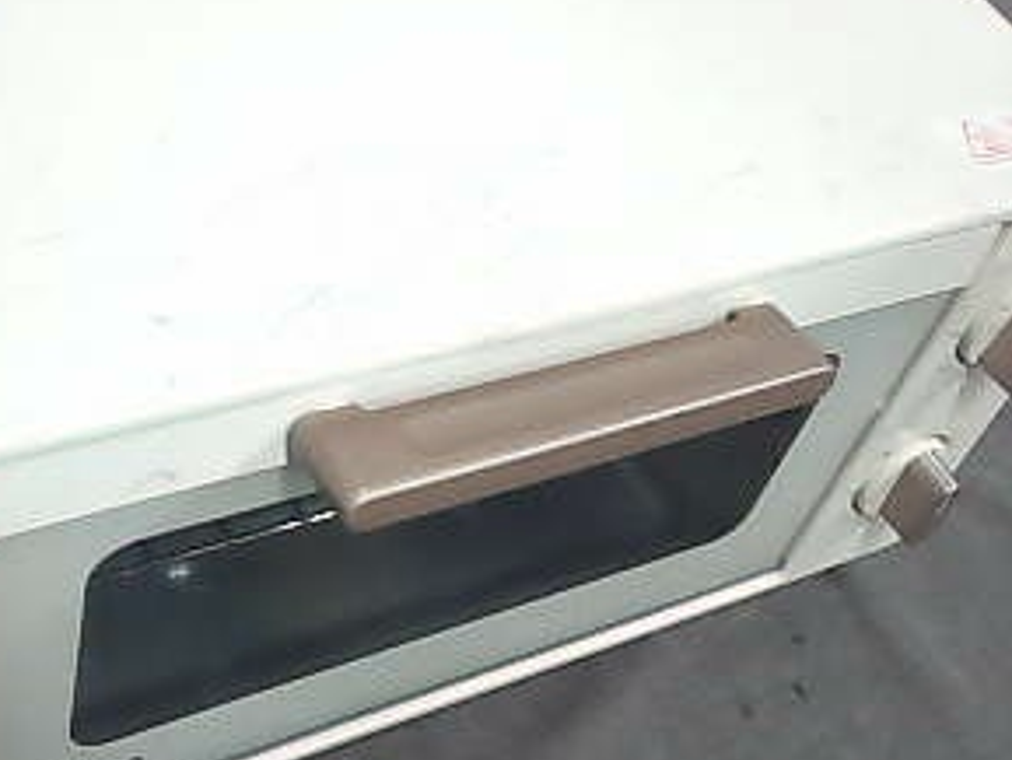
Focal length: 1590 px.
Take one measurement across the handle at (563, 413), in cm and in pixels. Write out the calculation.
Real span ≈ 2.4 cm
Edges: (553, 369), (578, 471)
Apparent span = √((578 - 553)² + (471 - 369)²) = 105 px
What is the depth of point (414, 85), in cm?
39.3
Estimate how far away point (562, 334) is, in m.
0.359
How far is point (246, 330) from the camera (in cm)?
32.8
